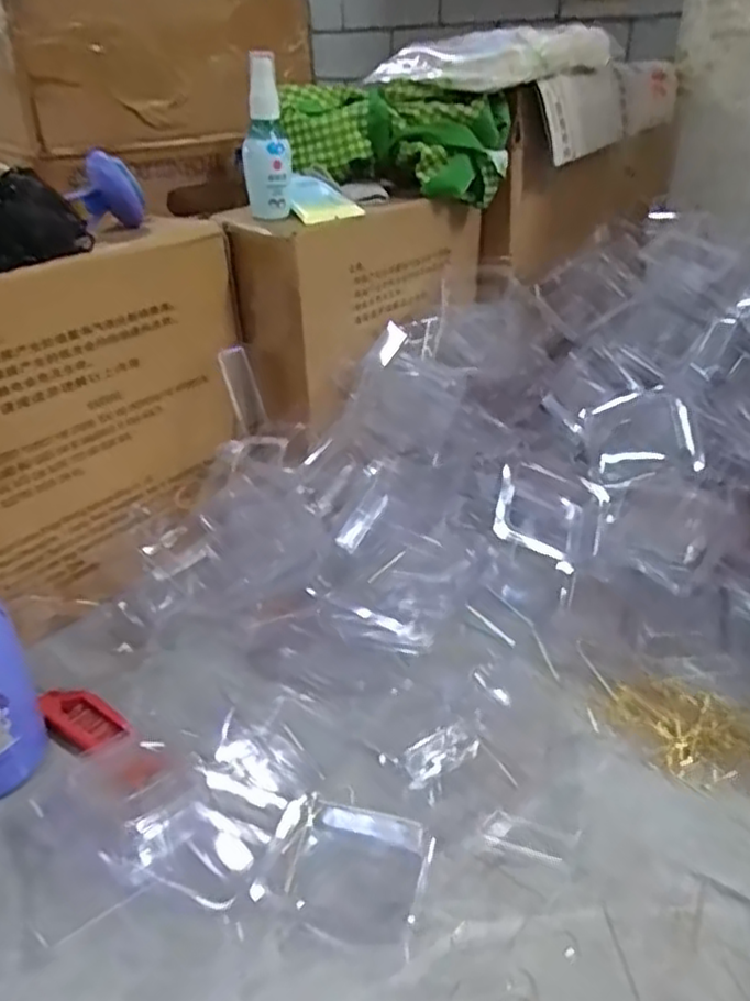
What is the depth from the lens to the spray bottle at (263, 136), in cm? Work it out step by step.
Edges: (267, 50), (267, 221)
Real size across the line of sight ≈ 13.6 cm
Size in the image = 221 − 50 = 171 px
Focal length ≈ 750 px
Distance from the camera = focal length × real size ÷ size in the image = 750 × 13.6 ÷ 171 = 59.6 cm
